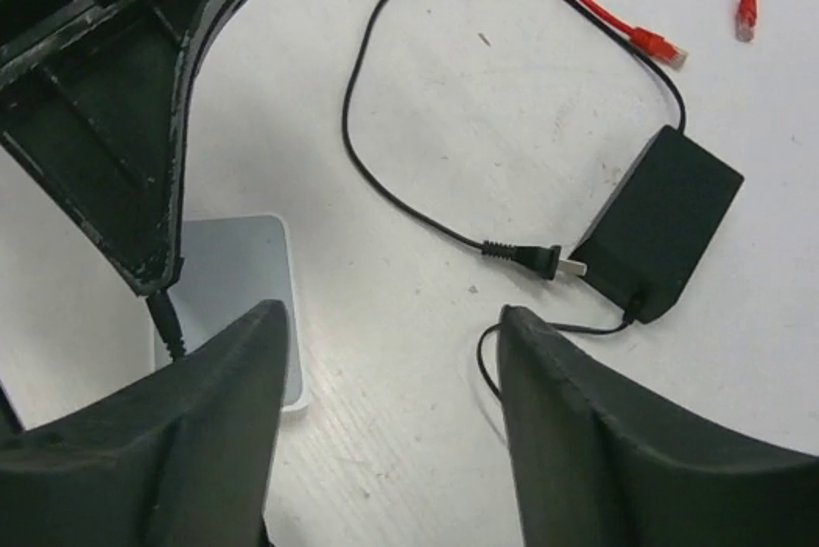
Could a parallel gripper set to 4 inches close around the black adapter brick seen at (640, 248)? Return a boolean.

True

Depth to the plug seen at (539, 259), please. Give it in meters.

0.365 meters

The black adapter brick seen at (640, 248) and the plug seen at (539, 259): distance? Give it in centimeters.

5.5 centimeters

